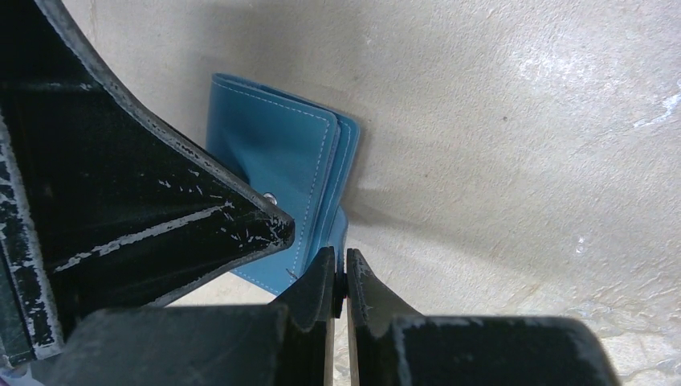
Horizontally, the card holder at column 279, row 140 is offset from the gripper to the left.
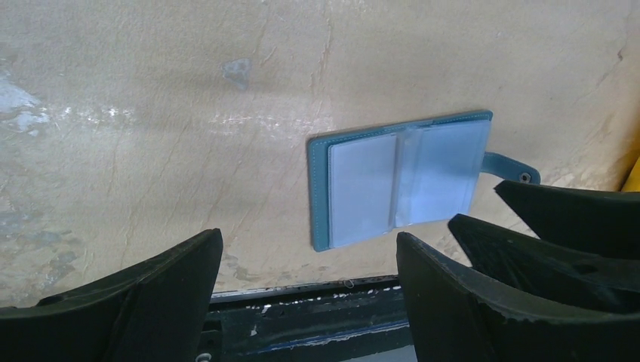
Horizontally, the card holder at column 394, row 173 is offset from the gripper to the right.
